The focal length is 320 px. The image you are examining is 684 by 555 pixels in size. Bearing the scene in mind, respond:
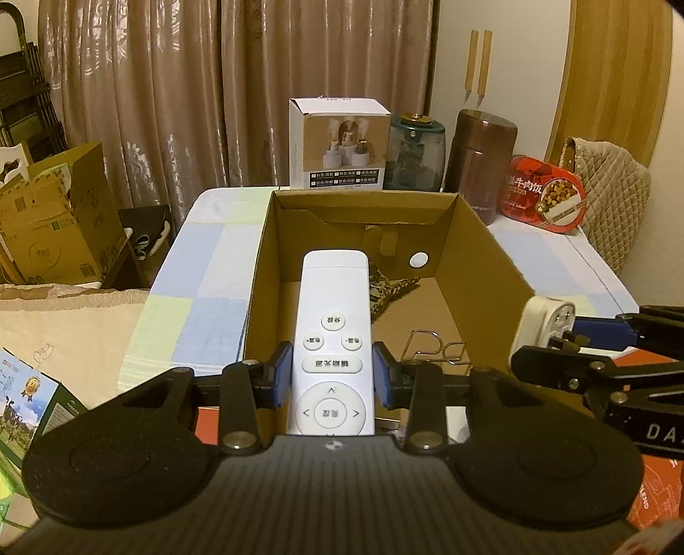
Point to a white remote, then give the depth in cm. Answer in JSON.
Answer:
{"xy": [332, 337], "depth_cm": 15.4}

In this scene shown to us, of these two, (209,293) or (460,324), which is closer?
(460,324)

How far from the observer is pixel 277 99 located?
3.927ft

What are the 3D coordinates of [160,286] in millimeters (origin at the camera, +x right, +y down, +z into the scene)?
(-234, 21, 386)

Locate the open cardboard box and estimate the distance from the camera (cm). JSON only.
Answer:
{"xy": [483, 256], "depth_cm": 29.4}

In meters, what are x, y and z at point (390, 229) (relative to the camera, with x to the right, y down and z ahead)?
(0.064, -0.048, 0.356)

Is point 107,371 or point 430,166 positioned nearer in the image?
point 430,166

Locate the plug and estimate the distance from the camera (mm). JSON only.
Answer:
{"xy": [545, 320], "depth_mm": 132}

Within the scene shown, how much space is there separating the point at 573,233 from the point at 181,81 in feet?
4.84

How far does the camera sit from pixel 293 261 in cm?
38.5

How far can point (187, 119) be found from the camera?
1.20 metres

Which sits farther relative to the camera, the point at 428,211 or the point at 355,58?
the point at 355,58

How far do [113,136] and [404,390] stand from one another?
1.66 m

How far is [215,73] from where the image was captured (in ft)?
3.51

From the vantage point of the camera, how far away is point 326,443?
60 millimetres

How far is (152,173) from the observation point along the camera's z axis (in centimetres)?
135.5

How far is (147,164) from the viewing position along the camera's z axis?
1.31m

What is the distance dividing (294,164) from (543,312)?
1.424 feet

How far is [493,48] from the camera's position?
27.11 inches

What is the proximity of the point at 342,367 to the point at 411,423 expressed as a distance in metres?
0.08

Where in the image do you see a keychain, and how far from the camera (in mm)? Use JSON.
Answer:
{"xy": [391, 287], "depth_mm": 385}
